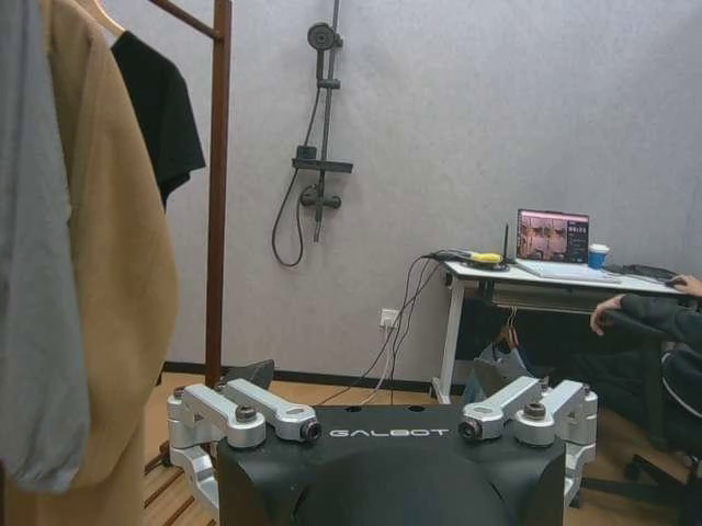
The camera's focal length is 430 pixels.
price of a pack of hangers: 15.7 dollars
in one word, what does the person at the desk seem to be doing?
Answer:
computing
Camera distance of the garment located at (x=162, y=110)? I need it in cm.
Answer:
77cm
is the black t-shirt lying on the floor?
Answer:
no, it's hanging up on the left.
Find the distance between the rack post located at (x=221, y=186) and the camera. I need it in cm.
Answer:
129cm
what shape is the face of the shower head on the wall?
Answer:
round
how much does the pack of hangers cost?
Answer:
15.7 dollars
